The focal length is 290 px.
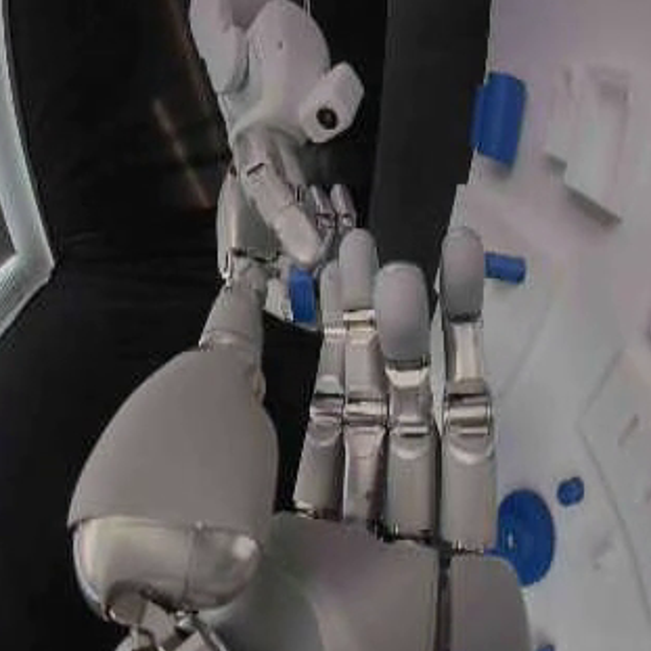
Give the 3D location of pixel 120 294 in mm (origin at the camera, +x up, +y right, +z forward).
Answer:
(144, -1000, 1187)

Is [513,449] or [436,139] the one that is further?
[436,139]

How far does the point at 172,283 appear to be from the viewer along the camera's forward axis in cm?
123.4

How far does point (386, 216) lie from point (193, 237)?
101.2 cm

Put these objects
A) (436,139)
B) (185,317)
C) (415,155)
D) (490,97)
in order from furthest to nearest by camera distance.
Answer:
1. (185,317)
2. (415,155)
3. (436,139)
4. (490,97)

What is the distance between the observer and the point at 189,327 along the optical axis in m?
1.070

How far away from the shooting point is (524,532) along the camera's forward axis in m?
0.165

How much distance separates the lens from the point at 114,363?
0.927 metres

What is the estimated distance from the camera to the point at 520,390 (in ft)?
0.696

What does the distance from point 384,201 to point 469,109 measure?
1.208 ft

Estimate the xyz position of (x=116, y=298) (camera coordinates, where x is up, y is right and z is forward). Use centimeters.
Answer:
(12.7, -101.1, 116.7)

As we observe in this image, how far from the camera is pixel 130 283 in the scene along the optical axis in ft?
4.052

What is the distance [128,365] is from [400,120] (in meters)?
1.083

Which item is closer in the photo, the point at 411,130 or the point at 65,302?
the point at 411,130

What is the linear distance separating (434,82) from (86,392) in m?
1.236

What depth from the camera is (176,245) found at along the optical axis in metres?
1.316

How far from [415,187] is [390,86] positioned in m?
0.244

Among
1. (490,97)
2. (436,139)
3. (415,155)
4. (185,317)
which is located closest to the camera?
(490,97)

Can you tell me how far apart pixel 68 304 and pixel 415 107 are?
168.3 centimetres

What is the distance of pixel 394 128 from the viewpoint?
54.9 centimetres

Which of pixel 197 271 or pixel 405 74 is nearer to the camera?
pixel 405 74

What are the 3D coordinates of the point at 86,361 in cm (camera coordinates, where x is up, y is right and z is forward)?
(-9.9, -96.6, 91.0)

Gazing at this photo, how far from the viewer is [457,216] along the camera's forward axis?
300mm
